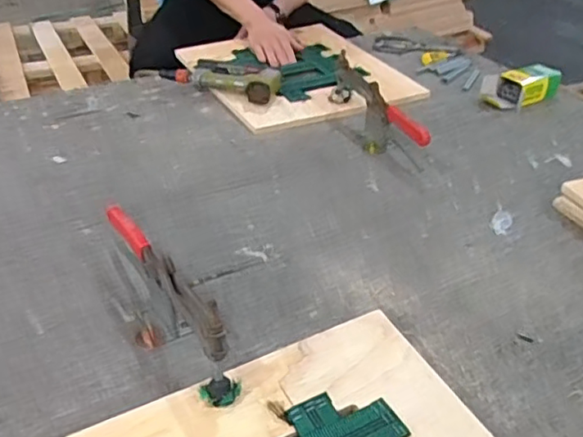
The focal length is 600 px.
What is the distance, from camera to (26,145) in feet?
3.40

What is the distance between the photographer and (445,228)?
884 millimetres

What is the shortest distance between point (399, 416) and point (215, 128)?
0.68 meters

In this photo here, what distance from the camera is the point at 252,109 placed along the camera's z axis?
1158 mm

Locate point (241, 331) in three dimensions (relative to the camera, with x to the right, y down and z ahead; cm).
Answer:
(-5.9, 13.3, 70.8)

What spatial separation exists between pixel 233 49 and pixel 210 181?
0.53m

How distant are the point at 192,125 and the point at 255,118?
0.12m

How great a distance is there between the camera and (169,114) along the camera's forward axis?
115.8cm

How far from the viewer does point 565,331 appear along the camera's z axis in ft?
2.36

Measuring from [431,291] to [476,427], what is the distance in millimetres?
209

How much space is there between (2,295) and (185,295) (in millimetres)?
257

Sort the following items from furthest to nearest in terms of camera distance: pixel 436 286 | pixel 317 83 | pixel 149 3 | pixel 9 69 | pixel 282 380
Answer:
1. pixel 9 69
2. pixel 149 3
3. pixel 317 83
4. pixel 436 286
5. pixel 282 380

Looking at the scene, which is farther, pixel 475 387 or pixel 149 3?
pixel 149 3

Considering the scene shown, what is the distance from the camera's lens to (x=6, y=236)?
82.3 cm

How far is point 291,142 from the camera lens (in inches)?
42.12

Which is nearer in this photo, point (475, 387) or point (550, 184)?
point (475, 387)

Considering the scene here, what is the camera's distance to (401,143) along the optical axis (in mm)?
1053

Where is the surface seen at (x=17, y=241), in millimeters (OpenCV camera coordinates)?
(-369, 30, 815)

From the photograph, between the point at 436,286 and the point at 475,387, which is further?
the point at 436,286

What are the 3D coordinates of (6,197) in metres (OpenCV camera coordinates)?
(-0.426, -0.031, 0.905)

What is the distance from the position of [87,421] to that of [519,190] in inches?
28.58

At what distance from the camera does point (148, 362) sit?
661 mm

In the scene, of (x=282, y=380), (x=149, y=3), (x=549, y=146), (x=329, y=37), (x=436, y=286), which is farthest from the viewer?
(x=149, y=3)
